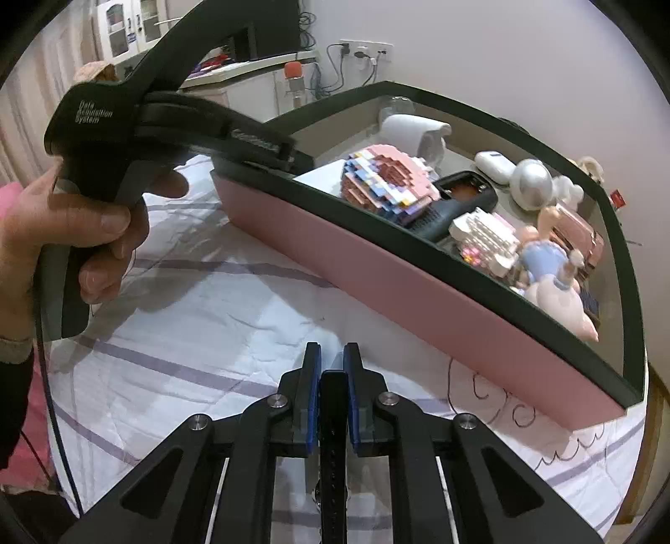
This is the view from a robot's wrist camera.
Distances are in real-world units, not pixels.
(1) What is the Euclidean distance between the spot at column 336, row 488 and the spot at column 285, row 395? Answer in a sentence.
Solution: Between the spot at column 336, row 488 and the spot at column 285, row 395, the distance is 1.5 in.
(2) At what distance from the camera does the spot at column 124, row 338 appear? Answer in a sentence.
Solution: From the viewpoint of this photo, the spot at column 124, row 338 is 4.8 in away.
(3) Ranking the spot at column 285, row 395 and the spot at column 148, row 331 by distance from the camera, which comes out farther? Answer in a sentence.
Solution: When the spot at column 285, row 395 and the spot at column 148, row 331 are compared by camera distance, the farther is the spot at column 148, row 331.
